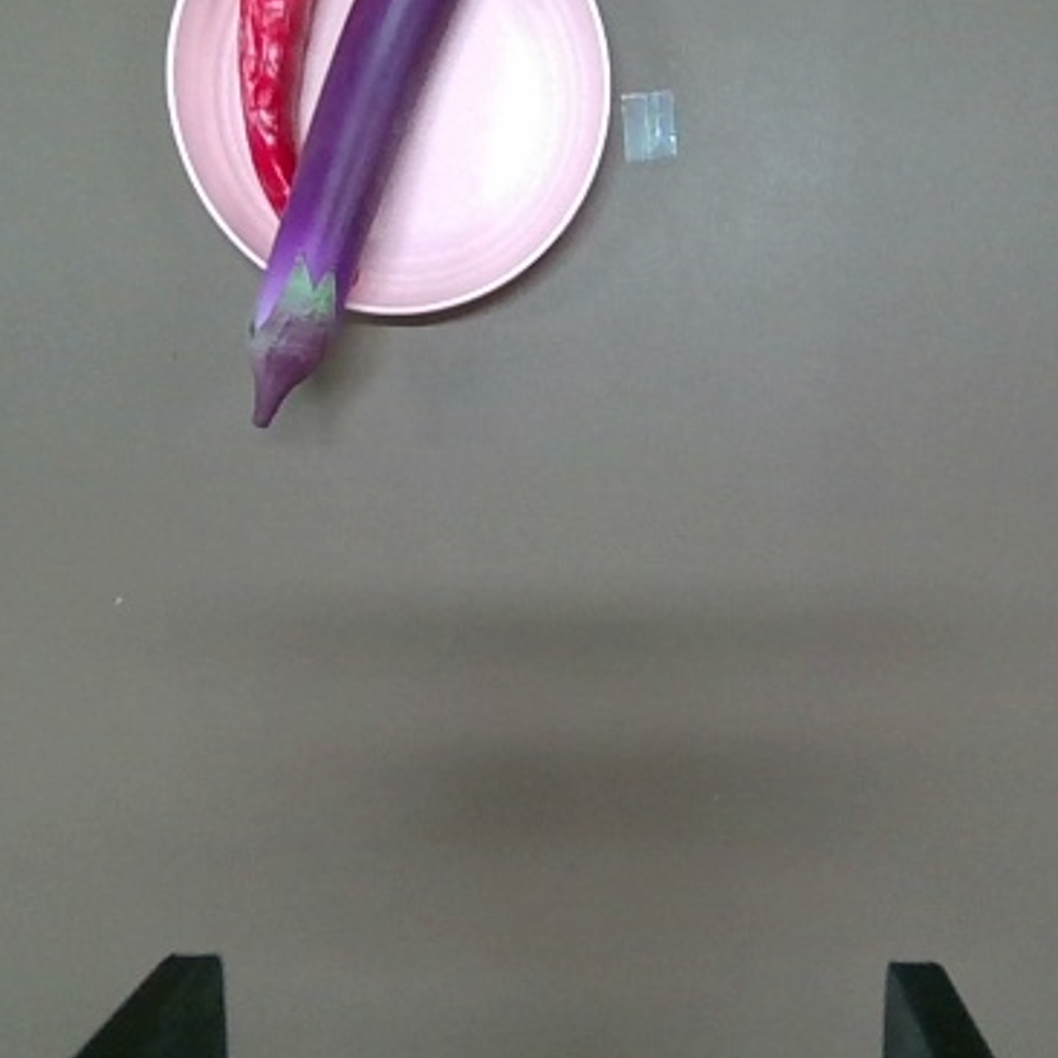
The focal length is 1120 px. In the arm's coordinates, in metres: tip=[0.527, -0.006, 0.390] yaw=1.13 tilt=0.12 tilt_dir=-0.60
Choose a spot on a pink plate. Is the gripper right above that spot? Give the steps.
Pink plate: at (501, 148)
Going straight down, the gripper lands at: (624, 523)
Gap right in the image ≈ -0.054 m
Gap up in the image ≈ 0.178 m
Image right, in the arm's axes = (cos(yaw), sin(yaw)) = (cos(1.13), sin(1.13)) = (0.427, 0.904)
Image up, in the arm's axes = (-sin(yaw), cos(yaw)) = (-0.904, 0.427)
Move = gap right × image right + gap up × image up = -0.054 × (0.427, 0.904) + 0.178 × (-0.904, 0.427) = (-0.184, 0.027) m
New position = tip + move = (0.527, -0.006) + (-0.184, 0.027) = (0.343, 0.021) m
Distance to move = √((-0.184)² + 0.027²) = 0.186 m
Lined up (within 0.02 m)? 0.186 ≥ 0.02, so no
